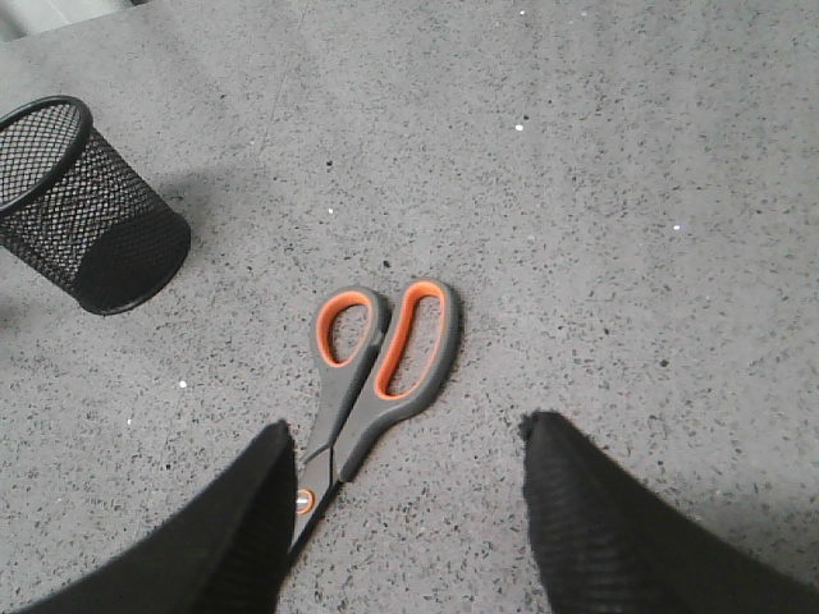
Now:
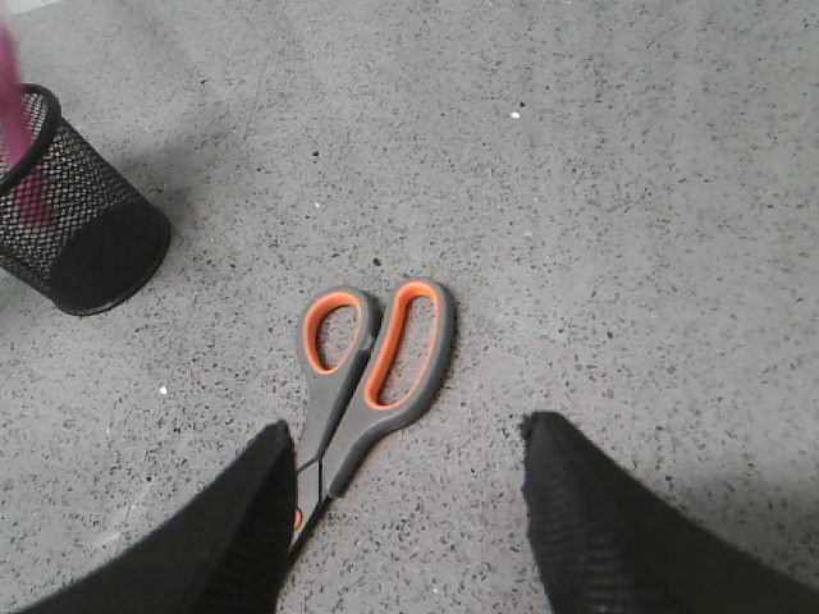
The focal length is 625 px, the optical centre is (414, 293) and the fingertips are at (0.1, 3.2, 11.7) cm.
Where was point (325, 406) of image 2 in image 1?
[337, 396]
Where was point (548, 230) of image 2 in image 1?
[549, 234]
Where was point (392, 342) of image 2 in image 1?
[400, 338]
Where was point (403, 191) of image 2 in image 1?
[412, 198]
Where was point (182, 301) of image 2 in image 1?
[201, 301]
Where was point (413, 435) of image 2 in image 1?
[420, 424]
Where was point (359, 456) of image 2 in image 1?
[368, 444]
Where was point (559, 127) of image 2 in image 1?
[561, 138]
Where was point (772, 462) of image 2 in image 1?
[757, 447]
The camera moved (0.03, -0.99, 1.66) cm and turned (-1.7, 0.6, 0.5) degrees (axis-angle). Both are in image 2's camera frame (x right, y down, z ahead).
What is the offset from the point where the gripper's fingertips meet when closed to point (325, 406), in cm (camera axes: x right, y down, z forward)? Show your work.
Same point in image 1: (337, 396)
Lens distortion: small
With the camera's turn undone = (337, 396) rotated by (1.7, -0.6, -0.5) degrees = (332, 378)
Parallax in y = 378 - 406 = -28 px
Pixels from centre = 378 - 293 = 85 px
Depth = (focal length * move down - pixels from centre * move ahead) / parallax = (625 * (-0.99) - 85 * 1.66) / (-28) = (-618.75 - 141.1) / (-28) = -759.85 / (-28) = 27.1 cm
Right of the camera = (x - centre x) * depth / focal length = (325 - 414) * 27.1 / 625 = -3.9 cm
Down from the camera = (y - centre y) * depth / focal length = (406 - 293) * 27.1 / 625 = 4.9 cm
Offset = (right, down, depth) - fingertips = (-3.9, 4.9, 27.1) - (0.1, 3.2, 11.7) = (-4.0, 1.7, 15.4) cm
Between the fingers? no
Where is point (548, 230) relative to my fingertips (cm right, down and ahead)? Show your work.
Same point in image 1: (549, 234)
Lens distortion: small
With the camera's turn undone = (549, 234) rotated by (1.7, -0.6, -0.5) degrees = (542, 214)
Parallax in y = 214 - 230 = -16 px
Pixels from centre = 214 - 293 = -79 px
Depth = (focal length * move down - pixels from centre * move ahead) / parallax = (625 * (-0.99) - (-79) * 1.66) / (-16) = (-618.75 - (-131.14)) / (-16) = -487.61 / (-16) = 30.5 cm
Right of the camera = (x - centre x) * depth / focal length = (548 - 414) * 30.5 / 625 = 6.5 cm
Down from the camera = (y - centre y) * depth / focal length = (230 - 293) * 30.5 / 625 = -3.1 cm
Offset = (right, down, depth) - fingertips = (6.5, -3.1, 30.5) - (0.1, 3.2, 11.7) = (6.4, -6.3, 18.8) cm
Between the fingers? no
